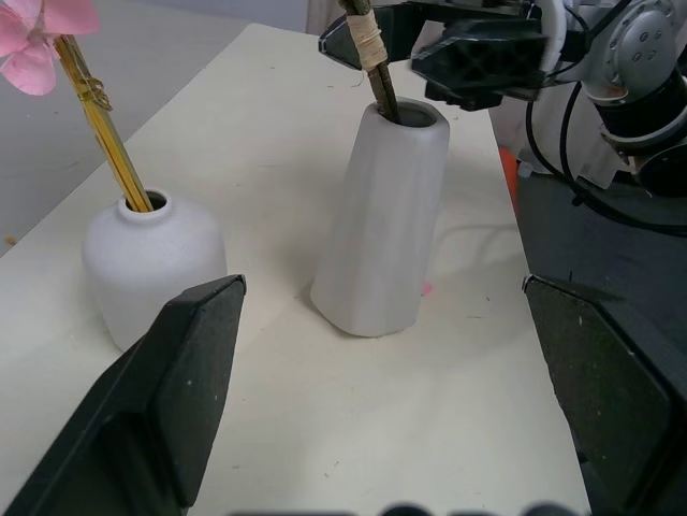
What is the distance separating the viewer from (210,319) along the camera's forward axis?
79 millimetres

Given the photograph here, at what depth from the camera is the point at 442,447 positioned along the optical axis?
9.71 inches

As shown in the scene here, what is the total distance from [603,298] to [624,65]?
0.28 metres

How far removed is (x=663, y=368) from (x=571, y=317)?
0.02 m

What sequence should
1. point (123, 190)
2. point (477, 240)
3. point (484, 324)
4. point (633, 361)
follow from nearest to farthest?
point (633, 361)
point (123, 190)
point (484, 324)
point (477, 240)

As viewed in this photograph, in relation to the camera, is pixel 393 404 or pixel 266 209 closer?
pixel 393 404

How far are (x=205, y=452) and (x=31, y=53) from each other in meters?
0.14

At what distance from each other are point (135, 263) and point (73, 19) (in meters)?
0.11

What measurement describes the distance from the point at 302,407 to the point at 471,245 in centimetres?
21.1

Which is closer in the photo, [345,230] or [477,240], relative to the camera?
[345,230]

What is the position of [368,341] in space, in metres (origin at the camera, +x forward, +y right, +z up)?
(0.291, 0.017, -0.056)

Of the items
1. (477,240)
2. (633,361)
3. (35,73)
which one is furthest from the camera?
(477,240)

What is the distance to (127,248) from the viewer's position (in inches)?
8.27

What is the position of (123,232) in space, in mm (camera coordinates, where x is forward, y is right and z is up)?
(212, -111, 14)

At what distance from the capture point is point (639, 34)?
0.26 meters

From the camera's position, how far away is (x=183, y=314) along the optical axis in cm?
7.4

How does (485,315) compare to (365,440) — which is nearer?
(365,440)

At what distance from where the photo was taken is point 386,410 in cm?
25.8

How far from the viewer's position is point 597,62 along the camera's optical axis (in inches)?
10.93

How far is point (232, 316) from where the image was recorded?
0.306 feet

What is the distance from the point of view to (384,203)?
0.760ft

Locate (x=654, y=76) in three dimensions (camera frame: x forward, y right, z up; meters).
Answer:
(0.283, 0.211, 0.125)

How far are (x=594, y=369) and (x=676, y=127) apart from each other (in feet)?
1.07
